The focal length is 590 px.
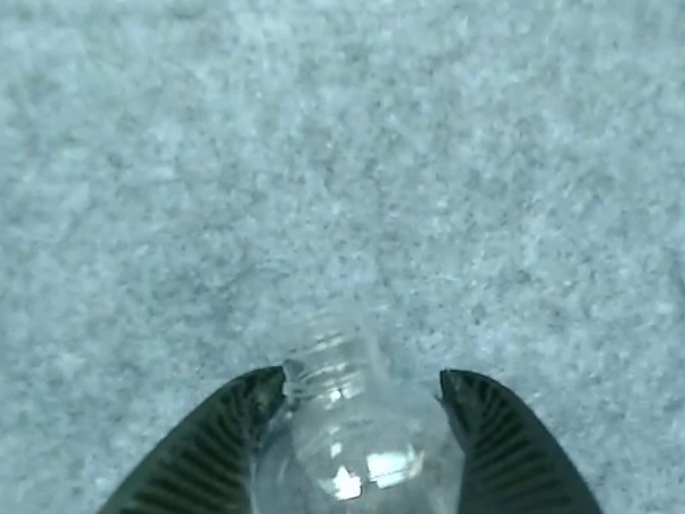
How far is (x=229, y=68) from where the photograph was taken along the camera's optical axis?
0.541 ft

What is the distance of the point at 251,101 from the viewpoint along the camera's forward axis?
165 mm

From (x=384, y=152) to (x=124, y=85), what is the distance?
0.072 m

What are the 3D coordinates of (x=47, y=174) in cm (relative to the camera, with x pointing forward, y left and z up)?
(16.6, 7.9, 2.2)

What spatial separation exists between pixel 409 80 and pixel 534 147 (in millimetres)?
40

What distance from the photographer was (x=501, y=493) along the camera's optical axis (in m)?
0.088

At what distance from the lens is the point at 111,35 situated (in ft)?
0.534

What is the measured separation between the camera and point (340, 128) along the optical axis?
0.166 m

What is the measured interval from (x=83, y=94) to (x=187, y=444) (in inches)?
4.30

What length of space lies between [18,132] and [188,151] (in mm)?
45

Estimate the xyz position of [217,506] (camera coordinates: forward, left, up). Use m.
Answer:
(0.090, 0.019, -0.038)

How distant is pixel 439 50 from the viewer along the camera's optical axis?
0.546ft

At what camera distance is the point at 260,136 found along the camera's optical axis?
16.5 centimetres

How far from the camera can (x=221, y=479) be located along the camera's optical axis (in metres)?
0.094

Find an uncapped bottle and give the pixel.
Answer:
(349,471)
